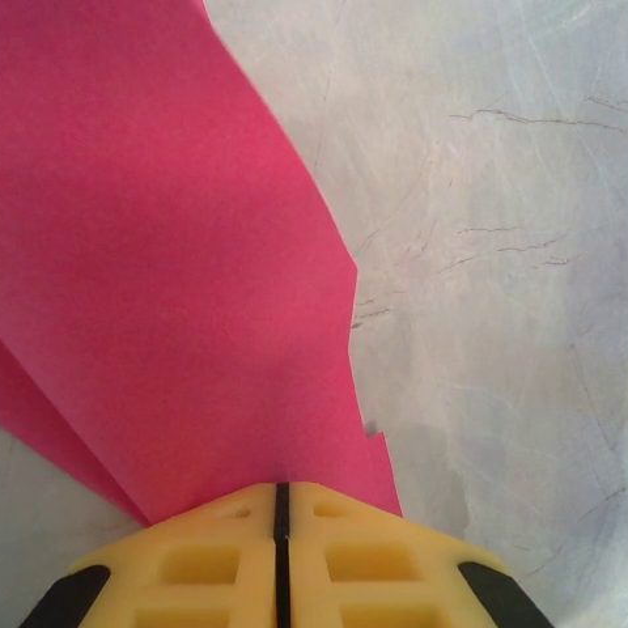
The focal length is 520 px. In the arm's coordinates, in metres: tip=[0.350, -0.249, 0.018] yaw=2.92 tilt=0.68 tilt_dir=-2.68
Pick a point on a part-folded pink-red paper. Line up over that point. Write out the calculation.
Part-folded pink-red paper: at (105, 249)
Spot straight below the gripper: (278, 508)
Offset right in the image ≈ -0.030 m
Offset up in the image ≈ 0.047 m
Image right, in the arm's axes = (cos(yaw), sin(yaw)) = (cos(2.92), sin(2.92)) = (-0.976, 0.220)
Image up, in the arm's axes = (-sin(yaw), cos(yaw)) = (-0.220, -0.976)
Move = offset right * image right + offset up * image up = -0.030 * (-0.976, 0.220) + 0.047 * (-0.220, -0.976) = (0.019, -0.052) m
Goal = tip + move = (0.350, -0.249) + (0.019, -0.052) = (0.369, -0.301) m
Length of the move = sqrt(0.019^2 + (-0.052)^2) = 0.055 m
Lined up before moving (within 0.02 m)? 0.055 >= 0.02, so no
